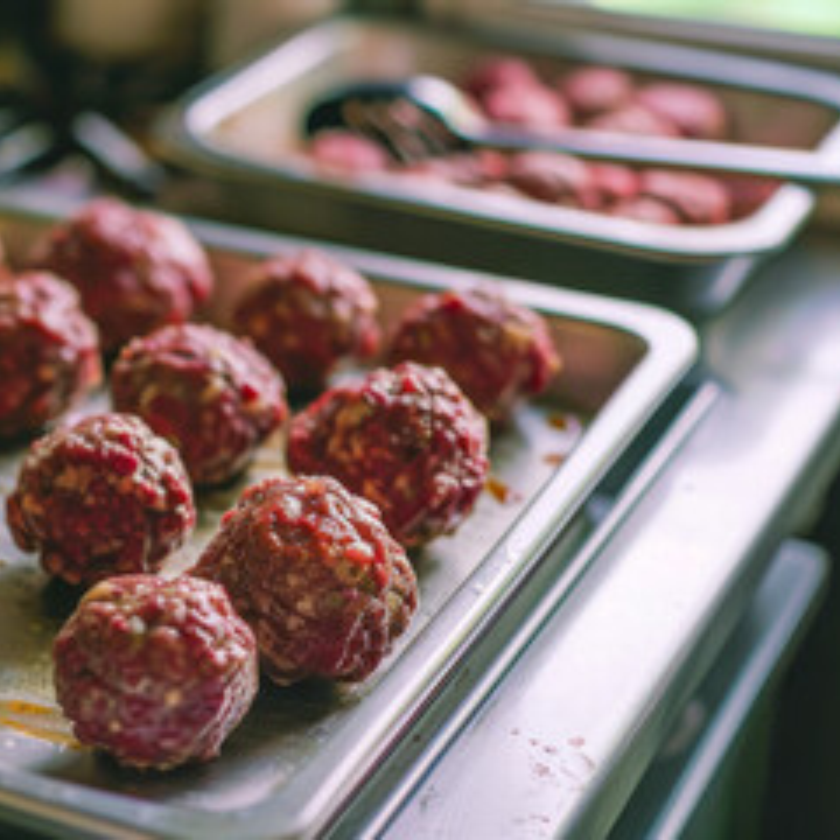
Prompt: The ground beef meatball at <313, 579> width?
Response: About 4.5 centimeters

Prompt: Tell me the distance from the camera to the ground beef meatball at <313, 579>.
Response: About 56.2 centimeters

